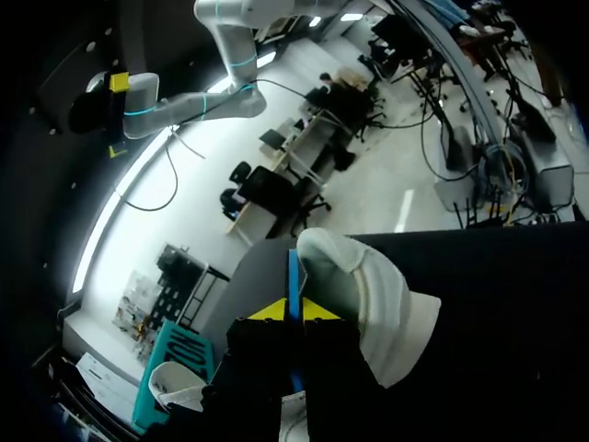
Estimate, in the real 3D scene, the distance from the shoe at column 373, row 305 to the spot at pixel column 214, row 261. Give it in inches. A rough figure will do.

119in

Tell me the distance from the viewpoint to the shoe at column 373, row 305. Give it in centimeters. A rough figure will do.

10cm

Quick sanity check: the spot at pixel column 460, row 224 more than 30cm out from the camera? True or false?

true

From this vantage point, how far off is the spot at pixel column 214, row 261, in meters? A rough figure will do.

2.78m

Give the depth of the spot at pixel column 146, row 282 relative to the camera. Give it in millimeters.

2046mm

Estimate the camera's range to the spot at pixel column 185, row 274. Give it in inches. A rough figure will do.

87in

